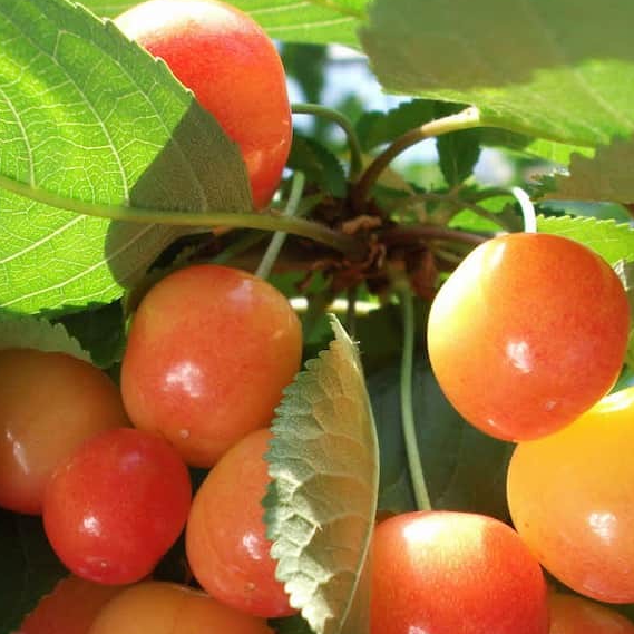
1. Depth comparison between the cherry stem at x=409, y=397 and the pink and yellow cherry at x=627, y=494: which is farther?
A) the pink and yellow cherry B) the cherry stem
B
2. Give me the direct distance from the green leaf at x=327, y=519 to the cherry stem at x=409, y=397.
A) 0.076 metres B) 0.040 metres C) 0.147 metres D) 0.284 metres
B
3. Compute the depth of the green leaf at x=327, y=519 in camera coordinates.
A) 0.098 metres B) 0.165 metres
B
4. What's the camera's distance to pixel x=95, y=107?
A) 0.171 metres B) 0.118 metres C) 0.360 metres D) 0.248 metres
A
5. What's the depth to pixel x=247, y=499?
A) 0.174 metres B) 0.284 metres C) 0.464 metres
A
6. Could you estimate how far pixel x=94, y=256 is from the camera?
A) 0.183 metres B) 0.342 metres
A
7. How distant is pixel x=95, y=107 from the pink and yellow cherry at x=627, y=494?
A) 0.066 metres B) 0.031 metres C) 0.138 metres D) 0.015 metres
A
